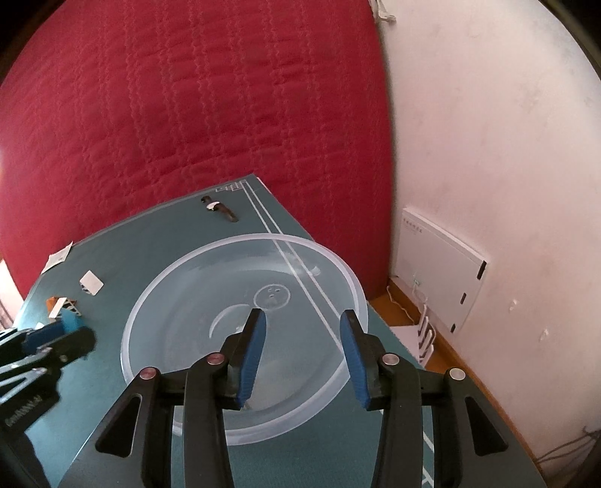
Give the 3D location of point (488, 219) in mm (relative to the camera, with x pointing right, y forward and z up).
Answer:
(493, 464, 95)

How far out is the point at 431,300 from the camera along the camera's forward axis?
2.528 ft

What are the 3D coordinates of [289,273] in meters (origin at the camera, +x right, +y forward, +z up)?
(-0.013, 0.255, -0.021)

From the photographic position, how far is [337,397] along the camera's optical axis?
0.467 ft

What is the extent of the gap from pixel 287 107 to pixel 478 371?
1053 mm

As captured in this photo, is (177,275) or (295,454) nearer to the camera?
(295,454)

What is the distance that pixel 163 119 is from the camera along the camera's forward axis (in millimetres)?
451

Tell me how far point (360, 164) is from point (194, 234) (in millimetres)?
574

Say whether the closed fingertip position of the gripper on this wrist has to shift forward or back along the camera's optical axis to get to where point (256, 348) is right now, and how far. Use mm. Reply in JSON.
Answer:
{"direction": "back", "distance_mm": 36}

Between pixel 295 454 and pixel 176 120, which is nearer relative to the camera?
pixel 295 454

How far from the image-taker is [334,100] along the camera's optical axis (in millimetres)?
572

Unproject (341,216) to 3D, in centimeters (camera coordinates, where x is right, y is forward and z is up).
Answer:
(13.5, 77.9, 12.9)

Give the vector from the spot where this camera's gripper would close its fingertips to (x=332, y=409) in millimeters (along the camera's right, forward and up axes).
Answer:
(21, 6, -72)

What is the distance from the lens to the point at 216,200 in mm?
483

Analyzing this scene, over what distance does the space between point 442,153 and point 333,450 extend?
721 millimetres

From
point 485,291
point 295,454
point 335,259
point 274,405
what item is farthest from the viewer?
point 485,291

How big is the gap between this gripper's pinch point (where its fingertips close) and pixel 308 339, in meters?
0.066

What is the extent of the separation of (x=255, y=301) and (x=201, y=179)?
1.593 feet

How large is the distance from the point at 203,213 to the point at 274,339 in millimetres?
338

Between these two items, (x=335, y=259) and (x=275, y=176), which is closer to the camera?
(x=335, y=259)

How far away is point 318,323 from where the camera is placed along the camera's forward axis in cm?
19.9

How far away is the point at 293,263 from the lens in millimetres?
257

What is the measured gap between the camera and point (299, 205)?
706 mm

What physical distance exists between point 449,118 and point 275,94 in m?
0.485

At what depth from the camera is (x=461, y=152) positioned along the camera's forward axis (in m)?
0.477

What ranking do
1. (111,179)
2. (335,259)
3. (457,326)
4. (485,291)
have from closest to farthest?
(335,259) < (111,179) < (485,291) < (457,326)

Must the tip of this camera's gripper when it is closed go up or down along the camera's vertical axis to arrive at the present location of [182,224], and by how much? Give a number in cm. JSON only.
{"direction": "up", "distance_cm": 9.5}
